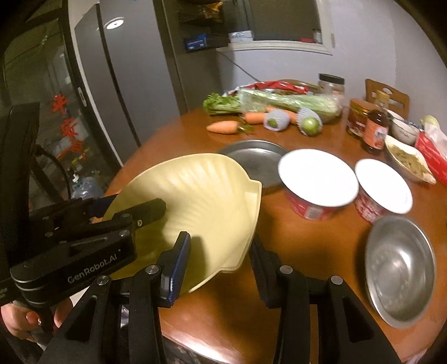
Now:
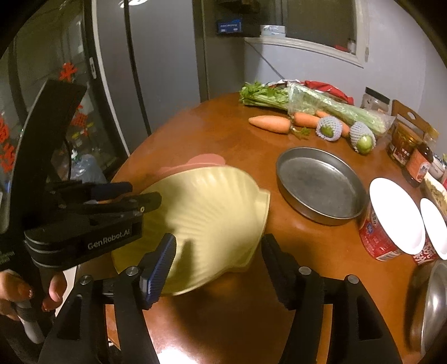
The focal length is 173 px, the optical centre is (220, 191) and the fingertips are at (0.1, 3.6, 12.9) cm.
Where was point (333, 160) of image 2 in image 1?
[268, 146]
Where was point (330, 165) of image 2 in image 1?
[266, 150]
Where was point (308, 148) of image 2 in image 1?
[245, 141]
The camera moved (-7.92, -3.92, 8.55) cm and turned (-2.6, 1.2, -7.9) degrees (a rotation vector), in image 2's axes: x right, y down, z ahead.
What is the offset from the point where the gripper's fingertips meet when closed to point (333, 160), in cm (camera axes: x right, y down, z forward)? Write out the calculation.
Same point in image 1: (268, 146)
Lens distortion: too large to triangulate
Depth by eye ≈ 23.0 cm
Right of the camera ≈ 18.1 cm
Down from the camera ≈ -4.9 cm
Offset = (right, down, depth) - fingertips = (18.1, -4.9, 23.0) - (0.1, 3.6, 12.9) = (18.0, -8.5, 10.1) cm
Would closing now pinch that exact spot? no
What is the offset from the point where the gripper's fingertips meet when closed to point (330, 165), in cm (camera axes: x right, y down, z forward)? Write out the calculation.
Same point in image 1: (266, 150)
Lens distortion: too large to triangulate
Depth by eye ≈ 23.6 cm
Right of the camera ≈ 17.8 cm
Down from the camera ≈ -4.2 cm
Offset = (right, down, depth) - fingertips = (17.8, -4.2, 23.6) - (0.1, 3.6, 12.9) = (17.7, -7.8, 10.7) cm
Would closing now pinch that exact spot? no
